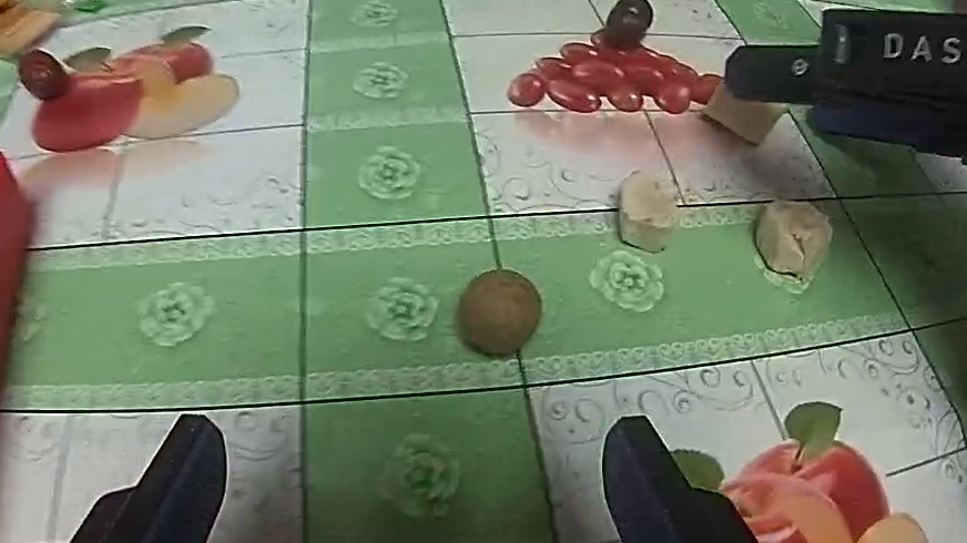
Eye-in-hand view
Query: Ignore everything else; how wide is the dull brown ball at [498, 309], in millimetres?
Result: 21 mm
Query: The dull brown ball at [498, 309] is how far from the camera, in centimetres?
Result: 17.0 cm
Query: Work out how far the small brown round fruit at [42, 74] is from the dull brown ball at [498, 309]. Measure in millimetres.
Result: 209 mm
